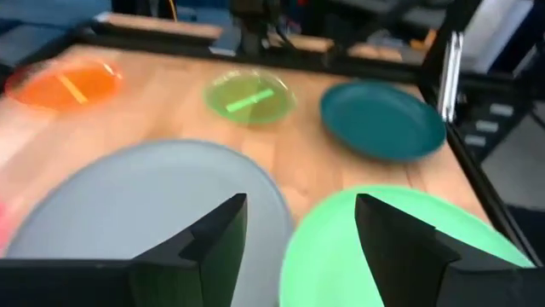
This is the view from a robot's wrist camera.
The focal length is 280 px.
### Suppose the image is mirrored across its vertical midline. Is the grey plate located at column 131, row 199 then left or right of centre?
Right

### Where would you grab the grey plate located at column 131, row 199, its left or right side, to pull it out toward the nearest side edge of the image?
Left

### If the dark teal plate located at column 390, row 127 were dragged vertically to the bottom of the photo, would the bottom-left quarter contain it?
No

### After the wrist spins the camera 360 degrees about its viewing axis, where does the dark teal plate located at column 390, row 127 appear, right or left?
Right

